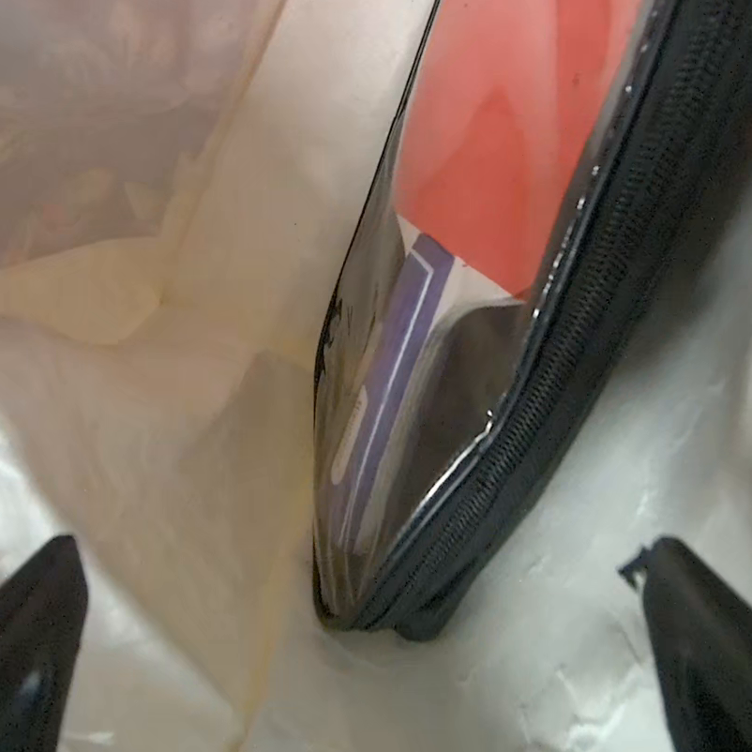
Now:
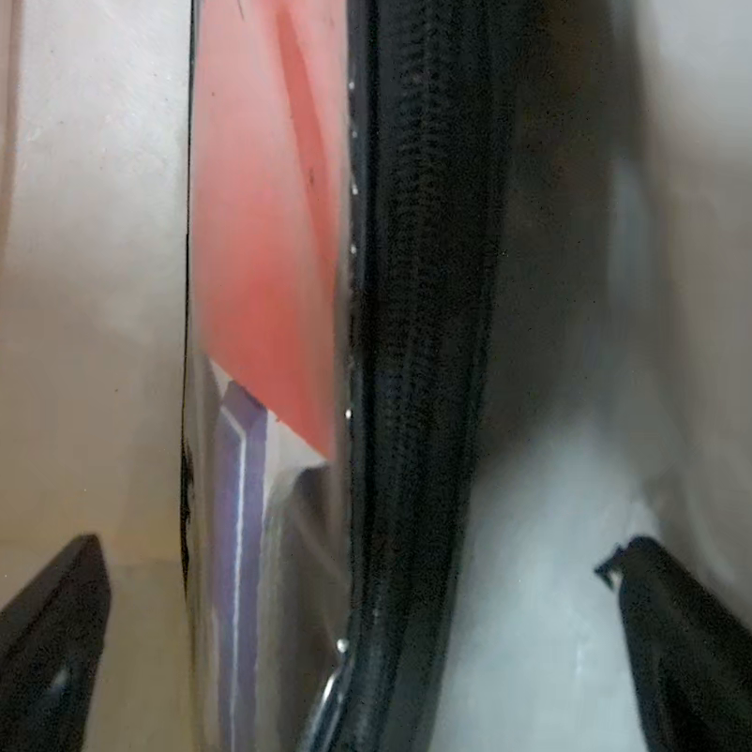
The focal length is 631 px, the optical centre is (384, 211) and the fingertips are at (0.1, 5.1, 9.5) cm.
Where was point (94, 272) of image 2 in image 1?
[307, 124]
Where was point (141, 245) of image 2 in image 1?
[350, 115]
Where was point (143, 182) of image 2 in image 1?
[371, 63]
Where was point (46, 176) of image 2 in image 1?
[299, 33]
